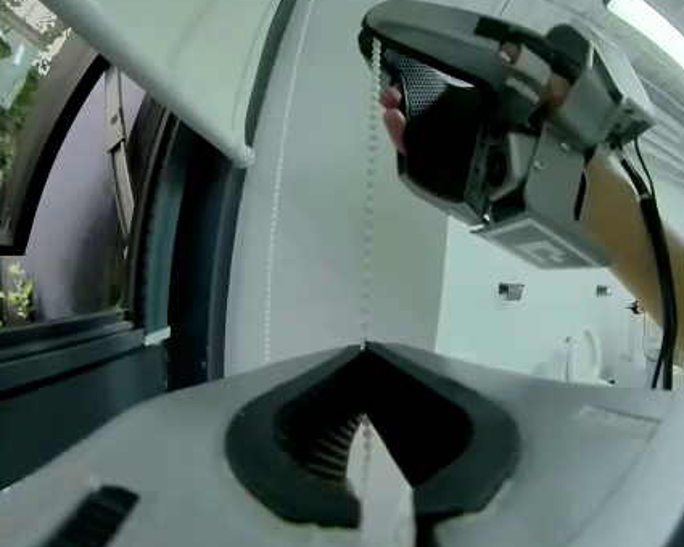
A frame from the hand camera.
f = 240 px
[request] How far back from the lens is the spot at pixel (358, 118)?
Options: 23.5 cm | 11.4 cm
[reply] 23.5 cm
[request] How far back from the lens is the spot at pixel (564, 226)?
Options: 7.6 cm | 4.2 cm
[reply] 7.6 cm
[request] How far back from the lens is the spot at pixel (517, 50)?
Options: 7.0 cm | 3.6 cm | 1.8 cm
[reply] 7.0 cm
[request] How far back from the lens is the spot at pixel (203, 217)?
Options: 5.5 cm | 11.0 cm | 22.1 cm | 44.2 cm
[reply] 22.1 cm
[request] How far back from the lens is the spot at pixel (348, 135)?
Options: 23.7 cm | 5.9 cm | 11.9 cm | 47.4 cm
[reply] 23.7 cm
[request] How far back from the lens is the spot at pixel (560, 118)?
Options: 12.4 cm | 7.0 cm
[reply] 7.0 cm
